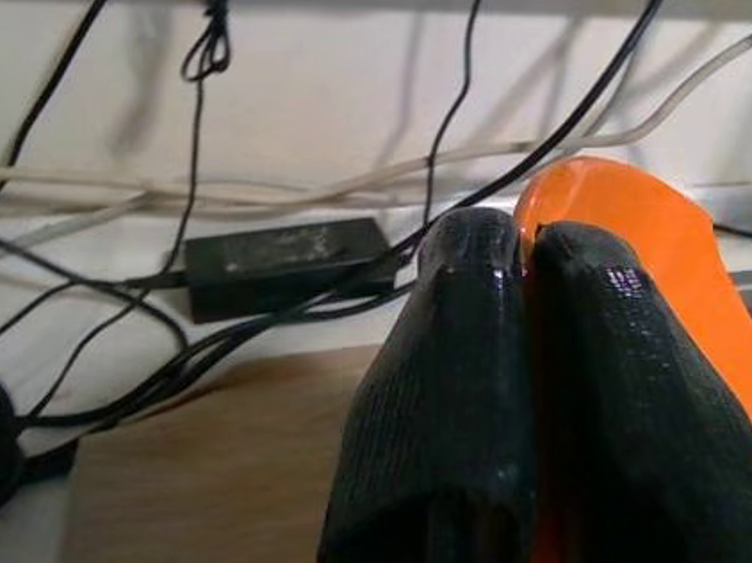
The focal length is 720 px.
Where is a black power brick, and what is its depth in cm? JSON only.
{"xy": [239, 275], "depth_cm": 44.3}
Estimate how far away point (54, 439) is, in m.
0.35
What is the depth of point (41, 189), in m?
0.45
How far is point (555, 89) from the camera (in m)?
0.52
